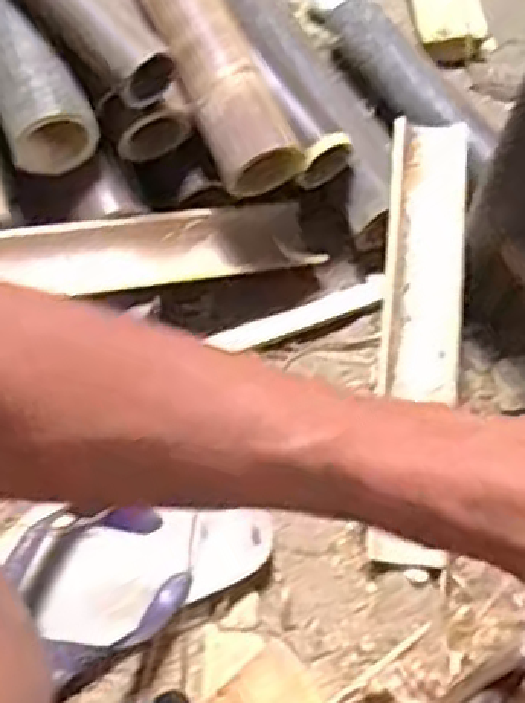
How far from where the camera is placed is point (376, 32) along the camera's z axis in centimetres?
89.4

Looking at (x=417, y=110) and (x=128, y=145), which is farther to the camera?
(x=417, y=110)

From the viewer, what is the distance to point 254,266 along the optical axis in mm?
803

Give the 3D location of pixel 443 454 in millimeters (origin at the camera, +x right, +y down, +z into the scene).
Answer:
(66, 36, 365)

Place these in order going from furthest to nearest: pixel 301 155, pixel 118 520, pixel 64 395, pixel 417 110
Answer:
pixel 417 110
pixel 301 155
pixel 118 520
pixel 64 395

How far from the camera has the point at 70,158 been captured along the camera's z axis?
2.455ft

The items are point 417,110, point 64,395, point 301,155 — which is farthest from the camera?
point 417,110

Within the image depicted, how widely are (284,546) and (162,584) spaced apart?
0.095 m

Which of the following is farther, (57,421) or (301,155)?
(301,155)

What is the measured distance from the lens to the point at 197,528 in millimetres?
696

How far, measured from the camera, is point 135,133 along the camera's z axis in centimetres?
76.2

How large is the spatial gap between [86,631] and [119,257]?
0.900 feet

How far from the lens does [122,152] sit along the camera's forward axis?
2.546ft

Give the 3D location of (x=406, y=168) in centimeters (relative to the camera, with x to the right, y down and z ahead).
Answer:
(11.9, -15.1, 79.1)

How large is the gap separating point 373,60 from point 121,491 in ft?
2.040

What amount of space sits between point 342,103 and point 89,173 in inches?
10.52

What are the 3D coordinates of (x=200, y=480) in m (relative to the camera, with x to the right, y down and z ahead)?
(-0.023, 0.046, 0.364)

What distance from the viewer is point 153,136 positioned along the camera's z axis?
2.538 feet

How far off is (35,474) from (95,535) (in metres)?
0.343

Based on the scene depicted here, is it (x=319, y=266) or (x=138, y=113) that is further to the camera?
(x=319, y=266)

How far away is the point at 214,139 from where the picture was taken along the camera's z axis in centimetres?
73.4

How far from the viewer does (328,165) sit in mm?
809

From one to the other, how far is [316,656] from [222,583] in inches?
3.12
